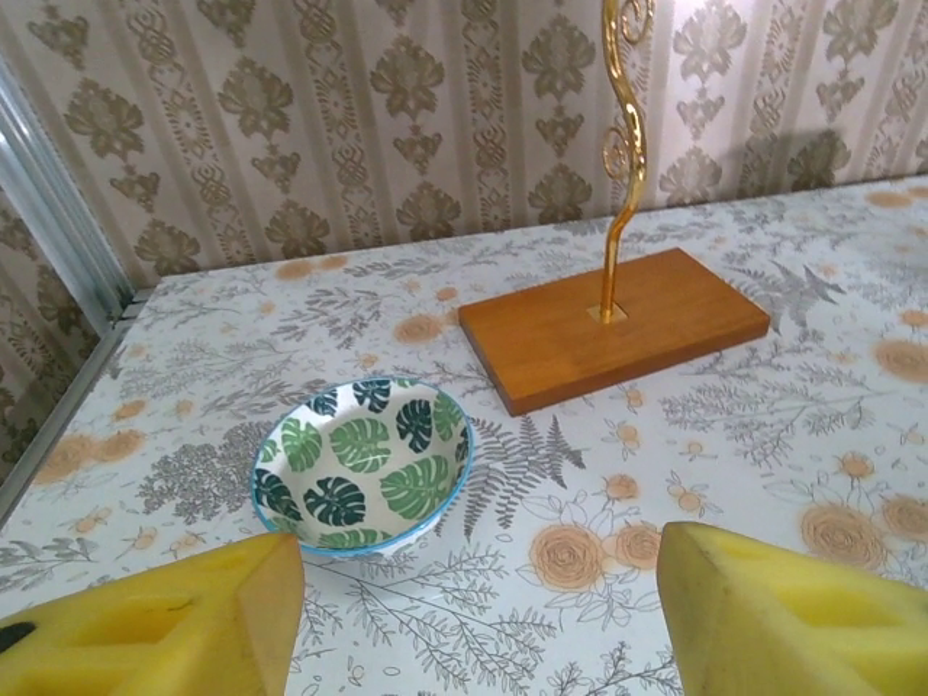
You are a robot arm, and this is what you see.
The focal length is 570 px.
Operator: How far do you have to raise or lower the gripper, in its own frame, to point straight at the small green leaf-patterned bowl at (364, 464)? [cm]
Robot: Down 15.1 cm
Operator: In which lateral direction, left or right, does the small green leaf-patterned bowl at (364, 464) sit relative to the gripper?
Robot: Left
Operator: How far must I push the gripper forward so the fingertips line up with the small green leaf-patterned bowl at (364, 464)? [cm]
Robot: Approximately 22.2 cm
